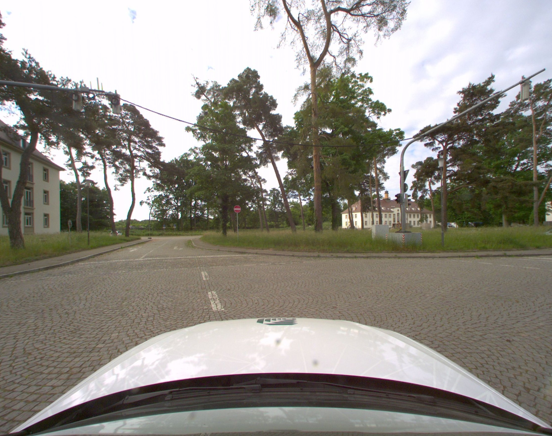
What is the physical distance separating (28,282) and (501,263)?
1646 centimetres

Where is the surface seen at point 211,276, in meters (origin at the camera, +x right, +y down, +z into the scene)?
(-2.07, 1.86, 7.70)

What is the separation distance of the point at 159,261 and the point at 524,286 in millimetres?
12895

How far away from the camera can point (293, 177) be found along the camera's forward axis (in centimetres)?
2905

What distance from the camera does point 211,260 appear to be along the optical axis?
464 inches

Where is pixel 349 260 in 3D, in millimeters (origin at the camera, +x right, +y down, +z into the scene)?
(3392, 1953, 11096)

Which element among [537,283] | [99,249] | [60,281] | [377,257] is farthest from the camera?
[99,249]

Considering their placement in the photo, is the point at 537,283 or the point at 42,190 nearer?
the point at 537,283

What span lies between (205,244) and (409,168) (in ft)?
60.9

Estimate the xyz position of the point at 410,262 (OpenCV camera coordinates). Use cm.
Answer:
(573, 187, 1028)

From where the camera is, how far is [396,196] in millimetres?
15045

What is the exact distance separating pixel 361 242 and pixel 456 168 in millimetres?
19596

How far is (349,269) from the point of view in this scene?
8984 millimetres

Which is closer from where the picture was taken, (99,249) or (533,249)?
(533,249)

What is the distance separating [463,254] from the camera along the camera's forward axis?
1237 centimetres

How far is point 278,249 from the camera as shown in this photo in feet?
52.8

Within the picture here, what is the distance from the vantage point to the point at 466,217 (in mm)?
80114

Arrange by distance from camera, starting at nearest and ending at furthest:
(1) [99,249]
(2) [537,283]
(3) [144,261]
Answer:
(2) [537,283], (3) [144,261], (1) [99,249]

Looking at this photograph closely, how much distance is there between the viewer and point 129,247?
21853mm

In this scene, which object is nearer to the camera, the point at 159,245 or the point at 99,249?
the point at 99,249

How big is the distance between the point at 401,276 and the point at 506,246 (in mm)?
11958

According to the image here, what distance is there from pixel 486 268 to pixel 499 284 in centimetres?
276

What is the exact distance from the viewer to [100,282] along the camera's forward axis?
6820 millimetres
